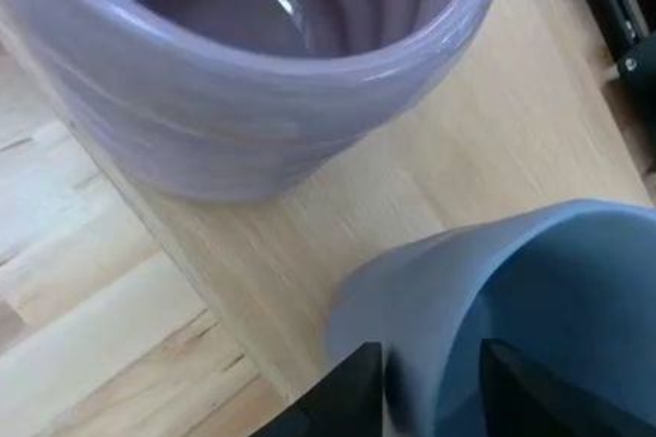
**Question:** From the tips of the fingers, how far is it to the glossy purple mug located at (222, 91)?
**Answer:** 2.8 in

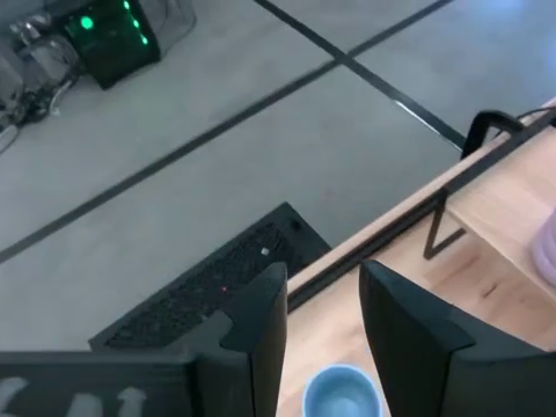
**Question:** From the tips of the fingers, how far is it to the dull grey-blue mug?
**Answer:** 16.1 in

